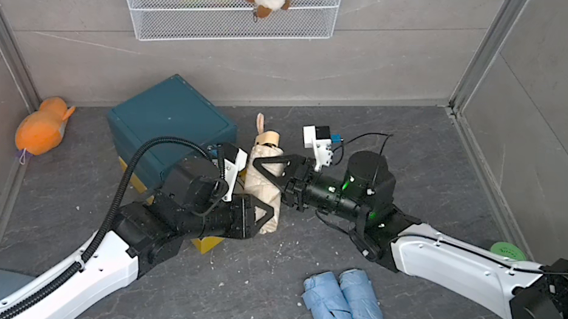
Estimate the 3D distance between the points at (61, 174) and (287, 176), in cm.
62.8
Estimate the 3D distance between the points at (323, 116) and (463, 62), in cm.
38.8
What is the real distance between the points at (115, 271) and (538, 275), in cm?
46.3
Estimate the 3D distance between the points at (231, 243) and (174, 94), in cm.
34.6
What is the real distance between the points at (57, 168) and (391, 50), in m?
0.898
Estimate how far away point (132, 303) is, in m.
0.887
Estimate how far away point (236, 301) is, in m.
0.887
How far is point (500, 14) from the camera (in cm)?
104.4
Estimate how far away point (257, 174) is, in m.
0.748
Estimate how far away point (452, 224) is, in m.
1.003
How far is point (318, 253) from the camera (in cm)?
95.2
